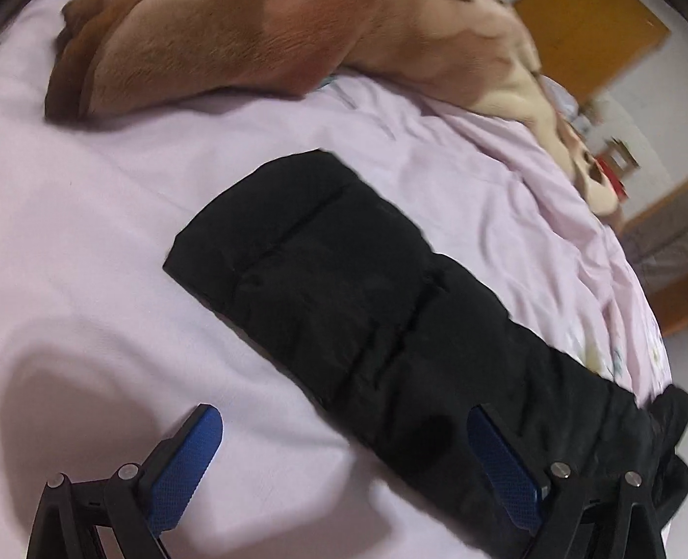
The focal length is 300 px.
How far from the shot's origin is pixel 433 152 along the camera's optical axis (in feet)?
0.964

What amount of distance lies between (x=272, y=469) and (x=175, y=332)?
0.066m

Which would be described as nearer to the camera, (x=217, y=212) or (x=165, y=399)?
(x=165, y=399)

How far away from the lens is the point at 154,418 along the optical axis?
3.39 inches

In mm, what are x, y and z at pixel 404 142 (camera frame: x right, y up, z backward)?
(60, 139, -276)

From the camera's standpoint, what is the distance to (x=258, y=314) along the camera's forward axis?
0.125 m

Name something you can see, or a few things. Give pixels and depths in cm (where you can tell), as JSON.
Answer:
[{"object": "pink bed", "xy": [80, 231]}, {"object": "sleeve cuff", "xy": [262, 235], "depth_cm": 13.9}]

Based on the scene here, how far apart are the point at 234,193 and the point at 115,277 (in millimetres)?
74

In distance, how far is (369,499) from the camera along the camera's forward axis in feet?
0.355

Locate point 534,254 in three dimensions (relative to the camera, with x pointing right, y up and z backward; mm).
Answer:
(200, 32, -273)

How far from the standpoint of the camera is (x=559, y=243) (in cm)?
32.9

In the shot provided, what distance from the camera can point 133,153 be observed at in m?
0.140

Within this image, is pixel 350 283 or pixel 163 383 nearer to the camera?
pixel 163 383

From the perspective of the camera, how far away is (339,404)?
0.120 metres

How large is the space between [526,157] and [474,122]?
0.090 metres

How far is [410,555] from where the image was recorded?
98mm

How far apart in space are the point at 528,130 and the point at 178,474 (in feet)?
1.785

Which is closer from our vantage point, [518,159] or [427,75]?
[427,75]
